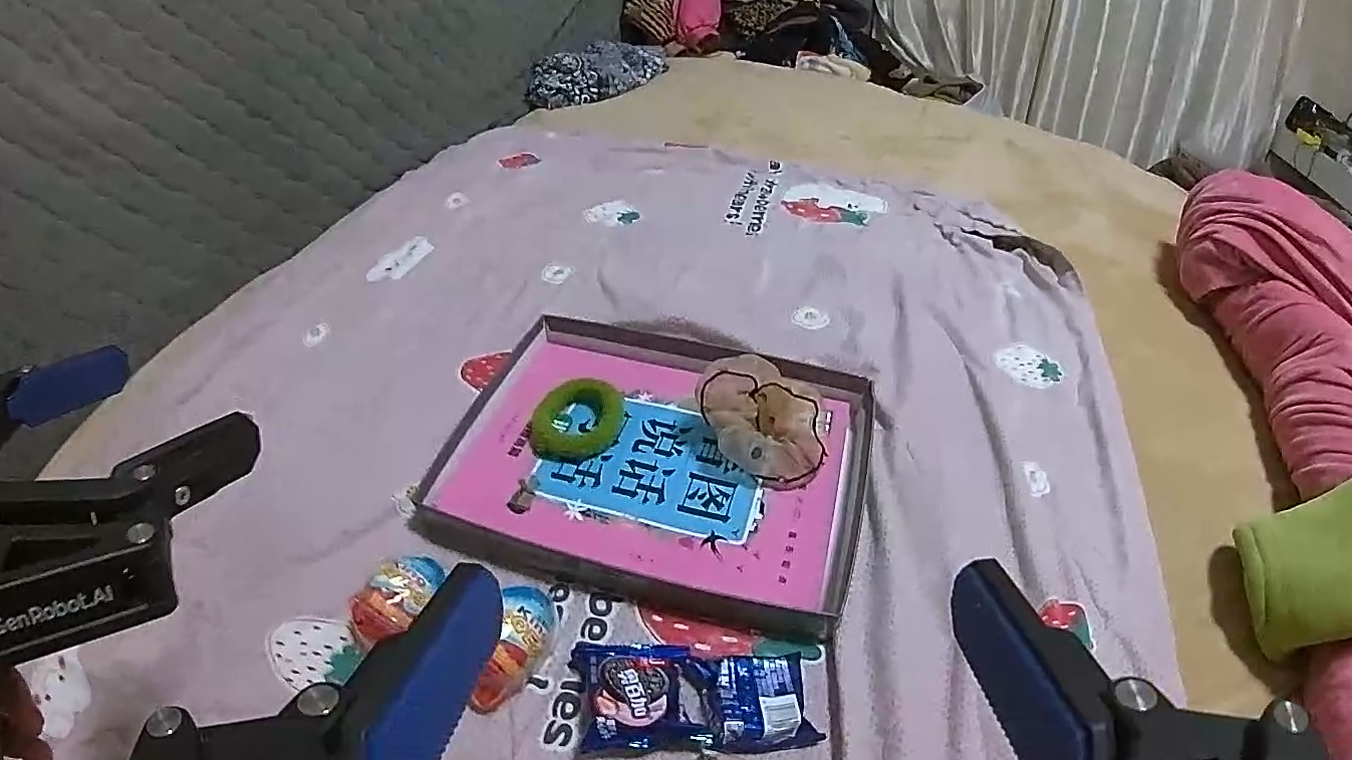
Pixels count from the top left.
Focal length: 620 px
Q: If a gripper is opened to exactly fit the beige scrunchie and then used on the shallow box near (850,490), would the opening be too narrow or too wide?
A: Too narrow
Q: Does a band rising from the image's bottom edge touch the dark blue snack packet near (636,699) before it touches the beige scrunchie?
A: Yes
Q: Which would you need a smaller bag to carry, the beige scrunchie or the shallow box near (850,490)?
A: The beige scrunchie
